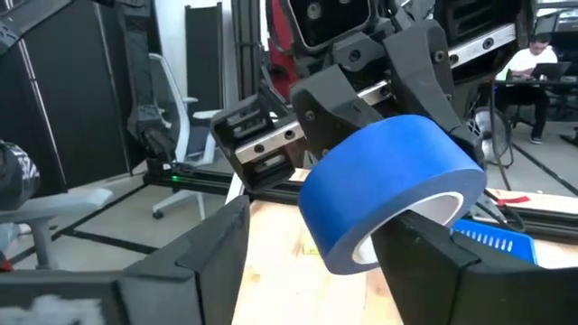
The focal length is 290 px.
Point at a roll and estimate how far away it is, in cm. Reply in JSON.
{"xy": [398, 168], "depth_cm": 8.3}
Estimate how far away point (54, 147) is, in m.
2.364
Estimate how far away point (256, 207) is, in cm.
57.3
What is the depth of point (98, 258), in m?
1.684
